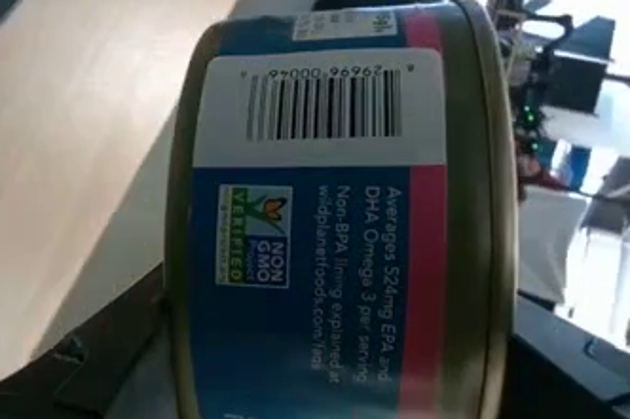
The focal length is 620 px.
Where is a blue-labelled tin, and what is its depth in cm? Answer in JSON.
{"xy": [344, 236], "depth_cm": 7.6}
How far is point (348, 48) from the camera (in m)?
0.085
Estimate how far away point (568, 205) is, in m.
3.808
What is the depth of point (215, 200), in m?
0.079
